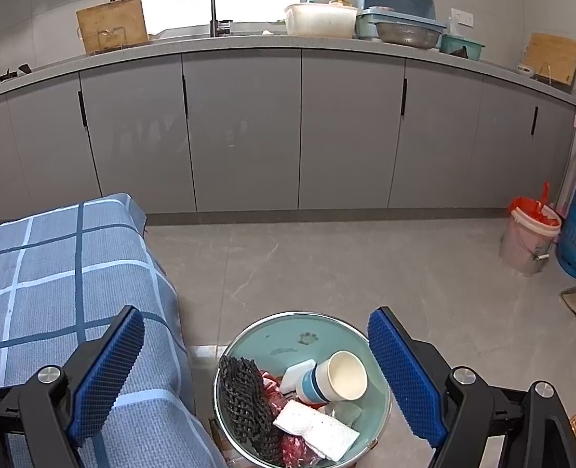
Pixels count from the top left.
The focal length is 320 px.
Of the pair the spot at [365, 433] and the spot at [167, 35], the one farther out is the spot at [167, 35].
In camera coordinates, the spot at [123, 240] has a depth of 43.0 cm.
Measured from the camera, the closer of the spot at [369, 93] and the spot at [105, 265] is the spot at [105, 265].
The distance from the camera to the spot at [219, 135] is 116.2 cm.
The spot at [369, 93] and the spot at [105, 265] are 109.5 cm apart.
